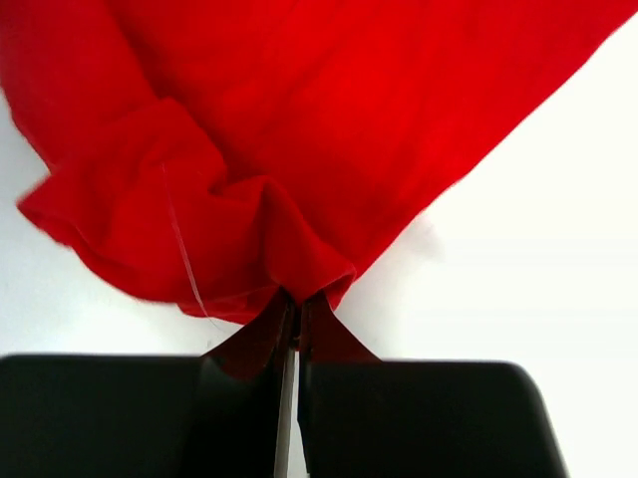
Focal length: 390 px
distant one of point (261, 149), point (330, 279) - Point (261, 149)
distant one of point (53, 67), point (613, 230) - Point (613, 230)
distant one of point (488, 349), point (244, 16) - Point (488, 349)
